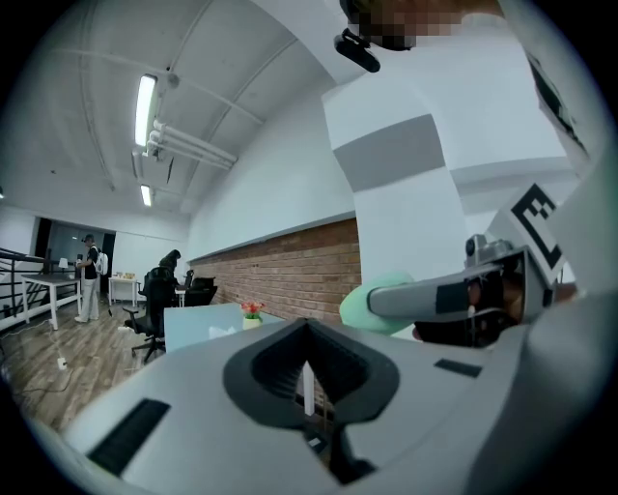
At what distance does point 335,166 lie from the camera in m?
0.80

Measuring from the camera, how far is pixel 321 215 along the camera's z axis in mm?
822

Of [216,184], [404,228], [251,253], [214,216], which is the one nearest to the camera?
[404,228]

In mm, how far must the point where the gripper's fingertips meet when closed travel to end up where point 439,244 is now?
556

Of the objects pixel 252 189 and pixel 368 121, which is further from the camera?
pixel 252 189

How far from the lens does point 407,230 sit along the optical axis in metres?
0.49

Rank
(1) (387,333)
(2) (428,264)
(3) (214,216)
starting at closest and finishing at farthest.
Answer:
(1) (387,333), (2) (428,264), (3) (214,216)

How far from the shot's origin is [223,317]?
1.03 m

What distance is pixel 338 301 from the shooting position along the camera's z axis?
835 mm

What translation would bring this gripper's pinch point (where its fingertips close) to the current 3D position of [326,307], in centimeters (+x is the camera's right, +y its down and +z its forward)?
(10.5, 33.2, 76.6)

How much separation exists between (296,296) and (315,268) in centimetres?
26.5

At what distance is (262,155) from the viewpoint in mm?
1409

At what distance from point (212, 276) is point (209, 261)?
41.7 centimetres

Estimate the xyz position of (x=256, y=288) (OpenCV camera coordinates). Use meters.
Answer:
(-0.525, 0.417, 1.381)

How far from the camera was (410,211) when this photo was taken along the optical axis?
49.3 cm

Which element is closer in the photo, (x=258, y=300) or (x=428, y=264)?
(x=428, y=264)

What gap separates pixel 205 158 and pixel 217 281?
1990 mm

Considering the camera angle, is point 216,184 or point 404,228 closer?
point 404,228

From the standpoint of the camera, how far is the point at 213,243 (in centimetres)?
200.7

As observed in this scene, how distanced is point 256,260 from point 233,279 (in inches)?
24.27

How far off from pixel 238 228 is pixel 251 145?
1.22 metres

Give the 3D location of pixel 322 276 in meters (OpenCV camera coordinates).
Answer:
(0.085, 0.189, 0.931)

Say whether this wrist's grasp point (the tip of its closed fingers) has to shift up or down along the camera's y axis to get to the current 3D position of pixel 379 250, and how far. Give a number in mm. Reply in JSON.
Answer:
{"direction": "up", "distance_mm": 38}

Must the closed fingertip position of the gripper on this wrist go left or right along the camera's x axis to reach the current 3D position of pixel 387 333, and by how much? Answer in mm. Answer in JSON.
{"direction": "right", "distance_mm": 68}

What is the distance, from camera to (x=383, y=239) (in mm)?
550

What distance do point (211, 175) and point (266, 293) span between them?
2919 mm

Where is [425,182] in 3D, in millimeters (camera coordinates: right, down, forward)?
(464, -259, 462)
